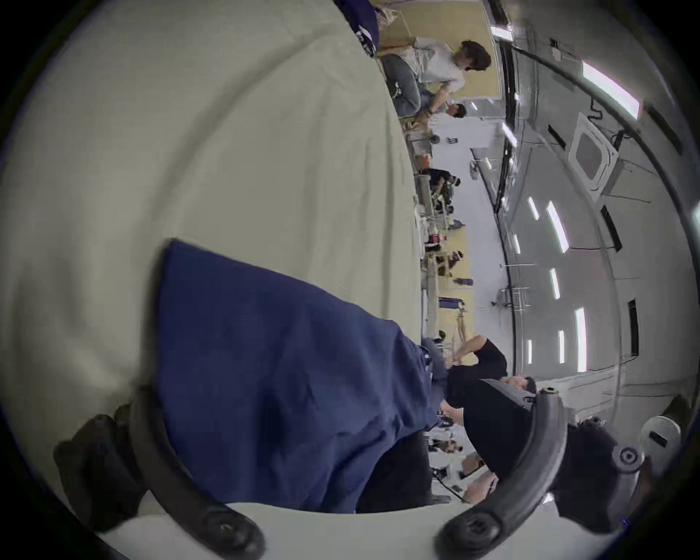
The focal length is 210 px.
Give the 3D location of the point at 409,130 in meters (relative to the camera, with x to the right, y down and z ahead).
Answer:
(0.932, -2.350, 2.600)

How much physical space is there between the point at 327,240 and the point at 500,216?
10.881 m

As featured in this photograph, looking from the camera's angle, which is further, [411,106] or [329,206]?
[411,106]

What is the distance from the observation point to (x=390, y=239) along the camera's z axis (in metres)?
0.391

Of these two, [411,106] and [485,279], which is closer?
[411,106]

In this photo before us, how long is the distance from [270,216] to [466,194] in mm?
10236

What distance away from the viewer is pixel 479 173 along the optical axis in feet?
23.742

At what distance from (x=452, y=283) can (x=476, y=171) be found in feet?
19.458

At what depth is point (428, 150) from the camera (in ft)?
20.901

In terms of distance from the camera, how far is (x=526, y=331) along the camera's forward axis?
5.899 metres

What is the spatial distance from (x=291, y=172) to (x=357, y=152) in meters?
0.163

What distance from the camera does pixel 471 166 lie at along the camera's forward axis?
688.7cm

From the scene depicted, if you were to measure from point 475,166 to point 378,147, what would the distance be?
31.229 ft

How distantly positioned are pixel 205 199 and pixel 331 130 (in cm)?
17.1

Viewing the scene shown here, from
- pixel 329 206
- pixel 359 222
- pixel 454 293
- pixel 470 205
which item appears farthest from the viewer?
pixel 470 205

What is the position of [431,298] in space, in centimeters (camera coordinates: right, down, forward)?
(121.8, 26.8, 295.1)

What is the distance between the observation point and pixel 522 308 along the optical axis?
640.0cm

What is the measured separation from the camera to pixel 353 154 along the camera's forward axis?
0.236m

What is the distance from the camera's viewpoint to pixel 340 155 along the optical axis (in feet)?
0.665

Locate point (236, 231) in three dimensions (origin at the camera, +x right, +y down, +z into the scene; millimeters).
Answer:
(-58, -25, 93)

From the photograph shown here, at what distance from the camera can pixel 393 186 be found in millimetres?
467

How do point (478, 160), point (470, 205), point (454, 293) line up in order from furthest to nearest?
point (470, 205)
point (478, 160)
point (454, 293)

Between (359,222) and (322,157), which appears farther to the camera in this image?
(359,222)
